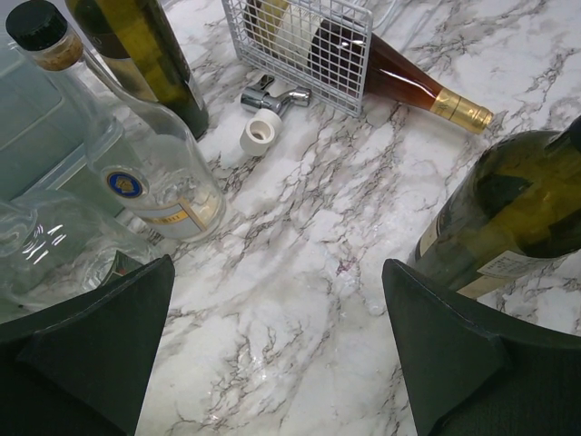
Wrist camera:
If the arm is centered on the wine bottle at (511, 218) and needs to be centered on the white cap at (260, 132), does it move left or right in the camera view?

left

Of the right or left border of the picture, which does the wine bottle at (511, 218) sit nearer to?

right

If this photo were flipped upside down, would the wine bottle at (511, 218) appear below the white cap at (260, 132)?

no

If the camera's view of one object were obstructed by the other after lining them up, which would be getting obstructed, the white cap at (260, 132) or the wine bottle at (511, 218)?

the white cap

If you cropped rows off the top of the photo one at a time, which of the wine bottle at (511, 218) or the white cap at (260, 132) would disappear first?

the white cap

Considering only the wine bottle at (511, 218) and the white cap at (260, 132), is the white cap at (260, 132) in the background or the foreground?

the background

